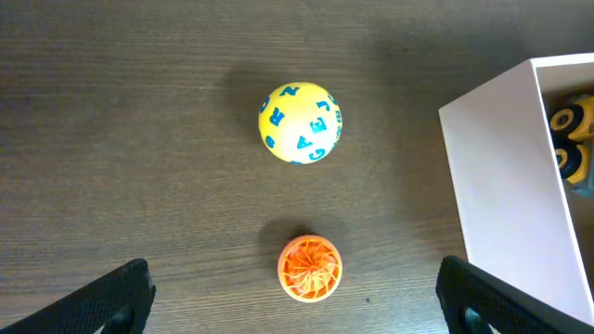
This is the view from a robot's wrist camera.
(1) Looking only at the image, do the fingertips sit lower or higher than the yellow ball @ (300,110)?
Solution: lower
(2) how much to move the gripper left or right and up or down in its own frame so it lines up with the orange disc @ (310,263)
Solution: right: 0.4 in, down: 3.9 in
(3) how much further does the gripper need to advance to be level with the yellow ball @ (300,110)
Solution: about 5.6 in
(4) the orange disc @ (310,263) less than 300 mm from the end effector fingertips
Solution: yes
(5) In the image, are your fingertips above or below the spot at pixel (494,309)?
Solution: above
